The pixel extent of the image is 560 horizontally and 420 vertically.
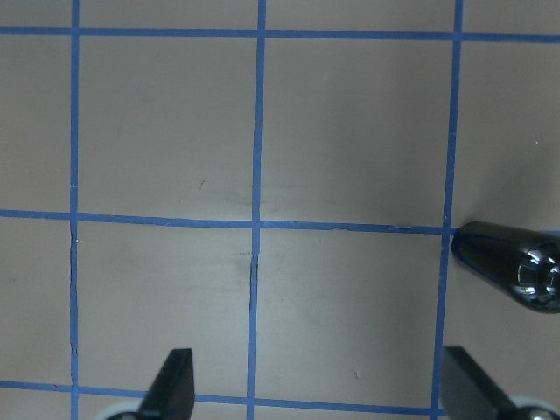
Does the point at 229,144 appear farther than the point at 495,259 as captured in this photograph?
Yes

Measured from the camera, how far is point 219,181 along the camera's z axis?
52.4cm

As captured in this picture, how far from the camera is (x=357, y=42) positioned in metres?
0.50

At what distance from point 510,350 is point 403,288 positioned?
15.9 centimetres

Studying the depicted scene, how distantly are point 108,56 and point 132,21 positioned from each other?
54 millimetres

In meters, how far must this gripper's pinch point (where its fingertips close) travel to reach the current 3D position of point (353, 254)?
0.37

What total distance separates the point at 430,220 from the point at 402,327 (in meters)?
0.14

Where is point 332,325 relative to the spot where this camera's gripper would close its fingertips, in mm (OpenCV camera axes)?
(51, 93, 368)

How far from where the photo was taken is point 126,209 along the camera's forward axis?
1.747ft

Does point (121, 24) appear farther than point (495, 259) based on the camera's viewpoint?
Yes

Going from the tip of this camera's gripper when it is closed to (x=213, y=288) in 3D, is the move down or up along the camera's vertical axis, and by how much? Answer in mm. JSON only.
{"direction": "down", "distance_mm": 46}

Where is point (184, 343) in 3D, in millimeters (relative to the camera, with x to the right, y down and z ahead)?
(-133, 179, 541)

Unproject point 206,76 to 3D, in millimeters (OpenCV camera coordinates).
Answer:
(-98, -169, 515)

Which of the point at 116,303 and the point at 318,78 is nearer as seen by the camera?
the point at 318,78

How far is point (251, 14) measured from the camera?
19.93 inches

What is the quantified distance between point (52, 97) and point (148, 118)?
0.430 feet

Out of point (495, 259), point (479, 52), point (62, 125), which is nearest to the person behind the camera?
point (495, 259)

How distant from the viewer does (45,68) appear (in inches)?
20.67

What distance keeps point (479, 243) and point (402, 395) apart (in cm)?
23.3

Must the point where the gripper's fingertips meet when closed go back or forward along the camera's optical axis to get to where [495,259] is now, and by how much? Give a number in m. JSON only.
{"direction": "forward", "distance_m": 0.236}

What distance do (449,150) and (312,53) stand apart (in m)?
0.21

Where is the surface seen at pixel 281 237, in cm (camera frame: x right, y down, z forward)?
(-0.3, 3.7, 52.4)

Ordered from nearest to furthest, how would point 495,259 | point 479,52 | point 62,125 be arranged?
point 495,259, point 479,52, point 62,125

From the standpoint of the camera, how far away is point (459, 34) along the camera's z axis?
49.5 cm

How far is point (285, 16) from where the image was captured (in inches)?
19.86

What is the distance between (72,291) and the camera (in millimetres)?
544

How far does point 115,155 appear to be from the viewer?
1.733 feet
